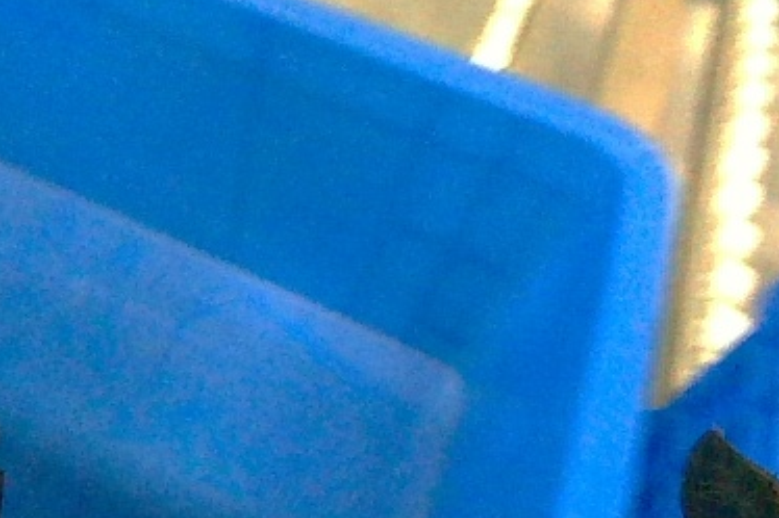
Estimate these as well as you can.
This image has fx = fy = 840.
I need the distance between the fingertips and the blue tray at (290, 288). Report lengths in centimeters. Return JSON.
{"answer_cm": 29}
